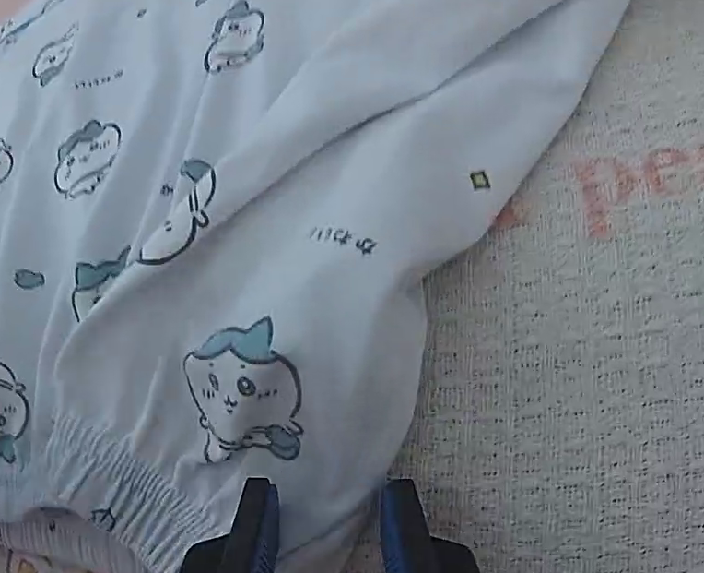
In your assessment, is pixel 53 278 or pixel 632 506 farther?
pixel 53 278

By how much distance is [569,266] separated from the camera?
121mm

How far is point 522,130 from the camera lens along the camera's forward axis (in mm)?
133

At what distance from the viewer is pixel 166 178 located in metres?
0.18

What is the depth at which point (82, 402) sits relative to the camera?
0.481 ft

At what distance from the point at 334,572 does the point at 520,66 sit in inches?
5.29

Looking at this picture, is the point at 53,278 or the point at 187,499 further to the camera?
the point at 53,278

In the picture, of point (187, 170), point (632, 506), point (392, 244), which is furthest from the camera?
point (187, 170)

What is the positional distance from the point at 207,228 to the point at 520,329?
3.26 inches

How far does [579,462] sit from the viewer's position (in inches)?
4.23

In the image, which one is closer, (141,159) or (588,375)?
(588,375)

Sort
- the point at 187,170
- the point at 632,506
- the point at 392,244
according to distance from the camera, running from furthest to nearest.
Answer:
the point at 187,170, the point at 392,244, the point at 632,506

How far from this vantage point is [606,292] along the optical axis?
4.59 inches

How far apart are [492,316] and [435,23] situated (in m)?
0.08

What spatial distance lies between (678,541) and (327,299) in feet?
0.30

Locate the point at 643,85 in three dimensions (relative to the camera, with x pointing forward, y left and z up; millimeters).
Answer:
(127, -75, 54)

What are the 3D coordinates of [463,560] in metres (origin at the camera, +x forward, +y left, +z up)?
(0.086, -0.019, -0.045)

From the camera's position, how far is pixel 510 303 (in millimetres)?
125

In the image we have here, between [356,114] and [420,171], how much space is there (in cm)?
2.6

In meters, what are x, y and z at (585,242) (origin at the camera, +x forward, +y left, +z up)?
(0.121, -0.053, 0.011)

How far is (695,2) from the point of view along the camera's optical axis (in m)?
0.13

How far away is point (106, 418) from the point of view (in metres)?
0.14

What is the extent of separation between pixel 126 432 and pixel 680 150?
0.16 meters
